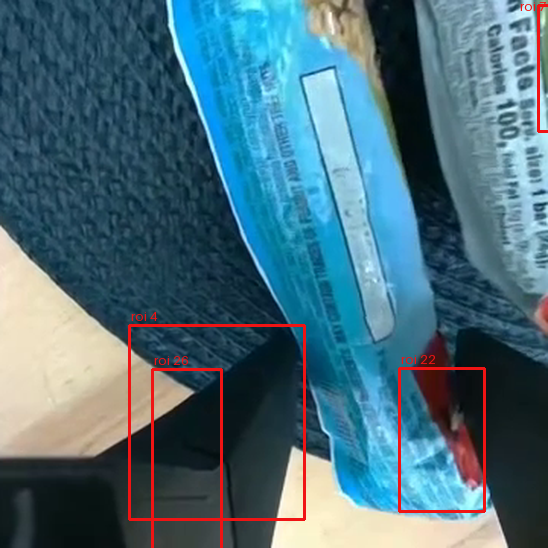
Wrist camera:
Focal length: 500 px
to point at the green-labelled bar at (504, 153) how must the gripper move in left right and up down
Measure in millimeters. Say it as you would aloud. Nineteen millimetres right and forty-four millimetres up
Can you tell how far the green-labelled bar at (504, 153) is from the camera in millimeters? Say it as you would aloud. Eighty-nine millimetres
